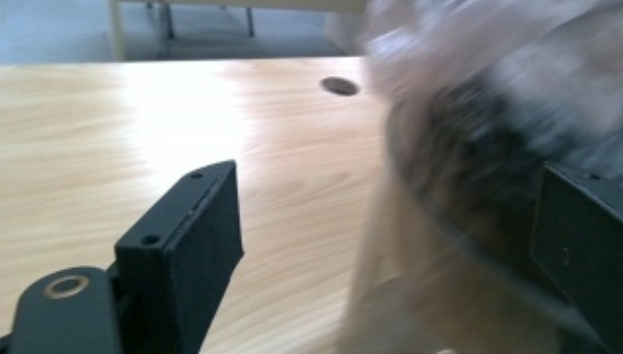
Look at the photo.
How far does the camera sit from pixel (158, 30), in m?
I'd say 2.110 m.
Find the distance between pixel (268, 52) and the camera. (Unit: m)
I'd estimate 2.157 m.
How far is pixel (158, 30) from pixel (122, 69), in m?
About 1.808 m apart.
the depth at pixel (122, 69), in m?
It's roughly 0.485 m from the lens.
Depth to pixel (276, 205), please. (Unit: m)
Around 0.355 m.
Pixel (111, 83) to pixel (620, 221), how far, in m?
The distance is about 0.479 m.
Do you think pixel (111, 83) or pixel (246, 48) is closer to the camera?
The nearer one is pixel (111, 83).
